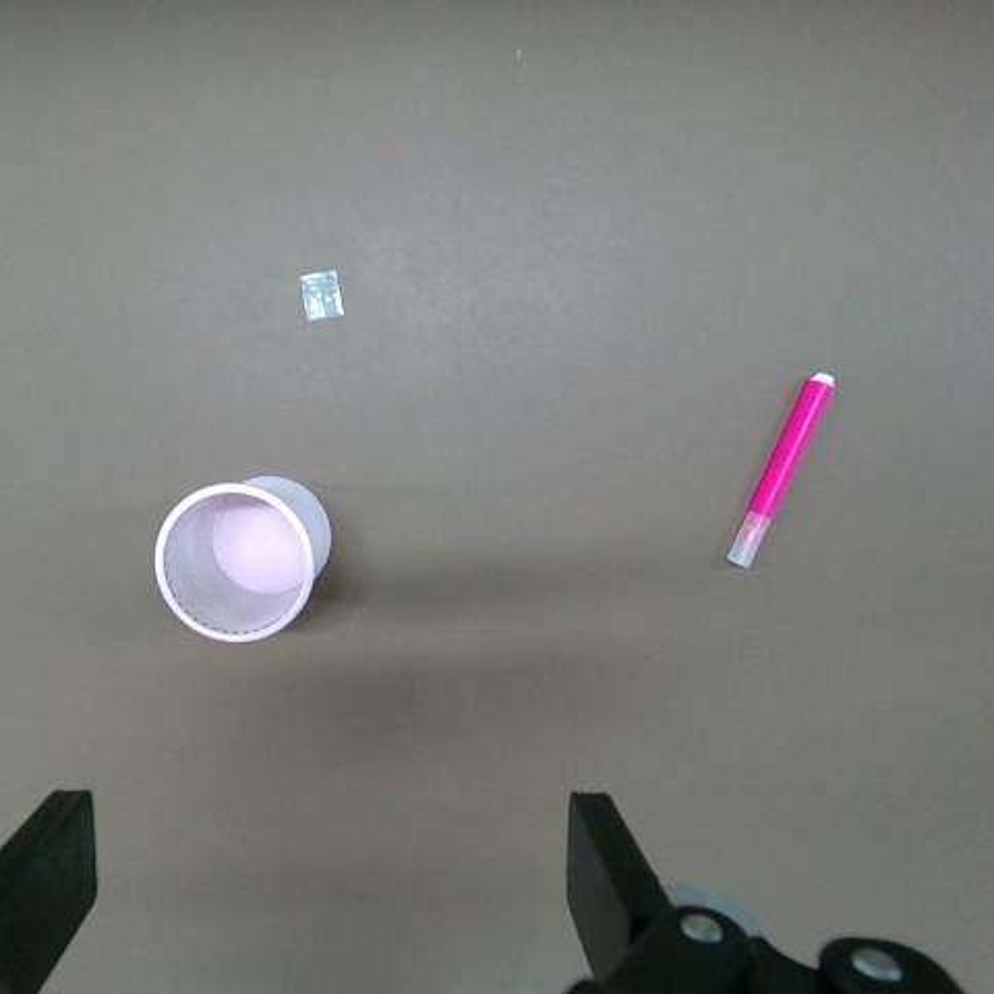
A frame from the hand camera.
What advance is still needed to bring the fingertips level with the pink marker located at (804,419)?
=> ~13.3 in
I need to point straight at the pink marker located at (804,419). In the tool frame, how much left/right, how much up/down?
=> 10.6 in right, 3.4 in up
